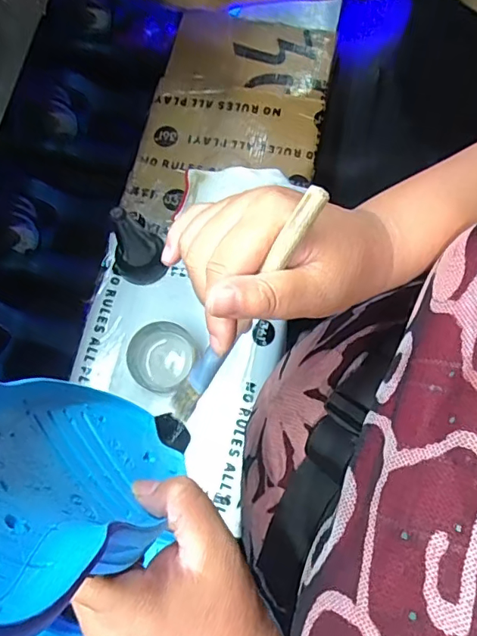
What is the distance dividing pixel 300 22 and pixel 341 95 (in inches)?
5.61

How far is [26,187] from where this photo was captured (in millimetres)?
738

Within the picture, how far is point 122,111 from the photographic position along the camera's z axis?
2.738ft

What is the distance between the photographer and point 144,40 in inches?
38.81

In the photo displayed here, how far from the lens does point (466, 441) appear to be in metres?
0.187

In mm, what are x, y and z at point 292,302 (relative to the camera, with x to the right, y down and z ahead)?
(25, -7, 234)

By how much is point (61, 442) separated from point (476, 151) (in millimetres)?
284

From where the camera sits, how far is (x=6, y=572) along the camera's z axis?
0.133 meters

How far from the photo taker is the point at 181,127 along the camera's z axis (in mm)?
721

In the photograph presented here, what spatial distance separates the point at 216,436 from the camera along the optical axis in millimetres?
634

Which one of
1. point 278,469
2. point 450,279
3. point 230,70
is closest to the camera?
point 450,279

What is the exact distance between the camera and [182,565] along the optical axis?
0.770ft

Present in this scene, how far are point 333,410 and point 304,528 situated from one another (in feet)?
0.253

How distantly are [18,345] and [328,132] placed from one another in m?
0.563

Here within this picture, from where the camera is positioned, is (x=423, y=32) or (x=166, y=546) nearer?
(x=166, y=546)

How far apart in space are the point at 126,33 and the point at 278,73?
447 millimetres

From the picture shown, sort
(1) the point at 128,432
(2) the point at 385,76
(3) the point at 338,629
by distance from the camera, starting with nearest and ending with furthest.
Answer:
(3) the point at 338,629, (1) the point at 128,432, (2) the point at 385,76

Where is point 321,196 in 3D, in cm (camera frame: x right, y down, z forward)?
(3.7, -5.4, 22.0)

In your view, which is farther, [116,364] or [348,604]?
[116,364]

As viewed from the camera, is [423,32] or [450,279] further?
[423,32]

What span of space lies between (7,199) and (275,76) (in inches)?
17.02

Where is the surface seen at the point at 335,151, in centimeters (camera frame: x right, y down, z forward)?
(15.5, -26.5, 79.3)

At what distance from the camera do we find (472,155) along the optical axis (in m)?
0.299
